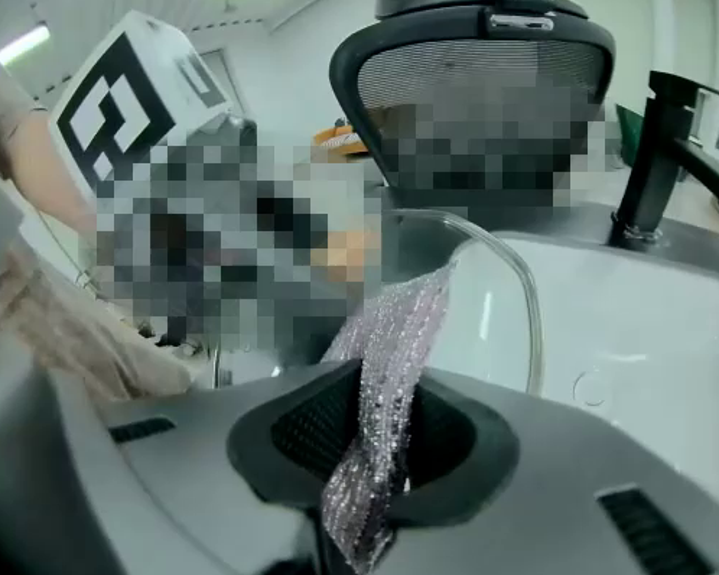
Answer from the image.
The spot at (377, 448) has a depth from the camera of 3.3 in.
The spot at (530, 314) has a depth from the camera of 5.4 in.
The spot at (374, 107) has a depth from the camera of 10.2 in.
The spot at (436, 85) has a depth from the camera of 8.9 in.
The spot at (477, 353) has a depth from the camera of 5.6 in.
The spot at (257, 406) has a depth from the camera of 2.5 in.
